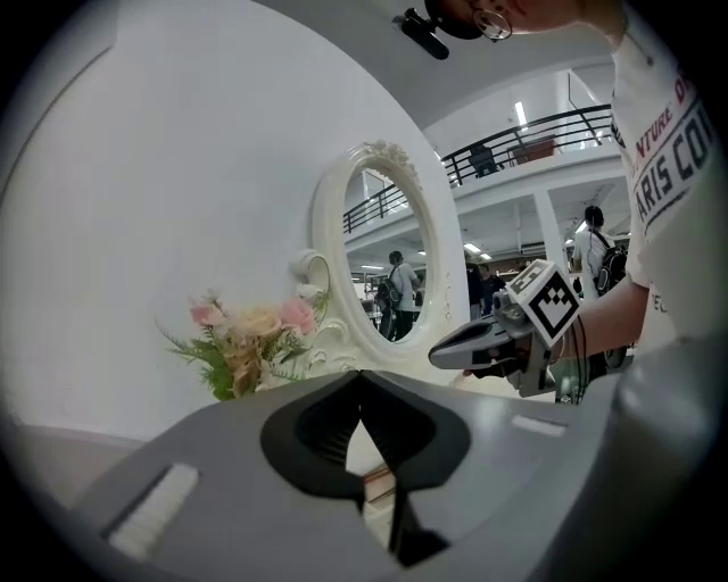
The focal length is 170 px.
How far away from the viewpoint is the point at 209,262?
0.720 ft

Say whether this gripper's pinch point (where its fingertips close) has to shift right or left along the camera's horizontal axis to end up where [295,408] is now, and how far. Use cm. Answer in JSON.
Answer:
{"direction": "left", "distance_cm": 3.5}

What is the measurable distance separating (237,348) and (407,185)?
701 millimetres

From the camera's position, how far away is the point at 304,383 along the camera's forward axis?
0.085 metres

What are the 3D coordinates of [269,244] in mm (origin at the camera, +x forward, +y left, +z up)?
(285, 165, 78)

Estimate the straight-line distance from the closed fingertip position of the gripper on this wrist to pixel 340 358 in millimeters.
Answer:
228

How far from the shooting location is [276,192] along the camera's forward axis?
0.976 ft

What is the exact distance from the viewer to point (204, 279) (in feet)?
0.696

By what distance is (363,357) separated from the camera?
36.4cm

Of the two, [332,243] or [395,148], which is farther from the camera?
[395,148]

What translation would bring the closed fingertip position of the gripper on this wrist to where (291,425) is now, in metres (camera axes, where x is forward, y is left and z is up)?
(-0.059, 0.033, 0.003)

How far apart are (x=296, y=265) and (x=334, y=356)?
18.5cm

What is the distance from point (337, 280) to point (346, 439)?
262mm

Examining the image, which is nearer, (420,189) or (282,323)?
(282,323)

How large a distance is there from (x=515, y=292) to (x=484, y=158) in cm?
357.1

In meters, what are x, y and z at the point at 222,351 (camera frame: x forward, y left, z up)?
(0.130, 0.129, -0.060)

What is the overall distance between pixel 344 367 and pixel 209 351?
23.3cm

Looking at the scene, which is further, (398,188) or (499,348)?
(398,188)

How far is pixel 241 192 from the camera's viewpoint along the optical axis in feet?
0.831

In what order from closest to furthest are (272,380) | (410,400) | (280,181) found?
1. (410,400)
2. (272,380)
3. (280,181)

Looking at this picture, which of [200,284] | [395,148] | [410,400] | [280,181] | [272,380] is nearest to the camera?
[410,400]

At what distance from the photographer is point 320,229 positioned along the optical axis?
0.319 m

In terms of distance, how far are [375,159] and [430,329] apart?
1.922 feet

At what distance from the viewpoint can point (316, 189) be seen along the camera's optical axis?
13.74 inches

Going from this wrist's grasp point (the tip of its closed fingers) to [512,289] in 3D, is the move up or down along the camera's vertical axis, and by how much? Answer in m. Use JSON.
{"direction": "up", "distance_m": 0.052}

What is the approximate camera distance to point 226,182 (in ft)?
0.771

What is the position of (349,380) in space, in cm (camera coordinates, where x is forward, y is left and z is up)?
(9.3, 0.6, -5.4)
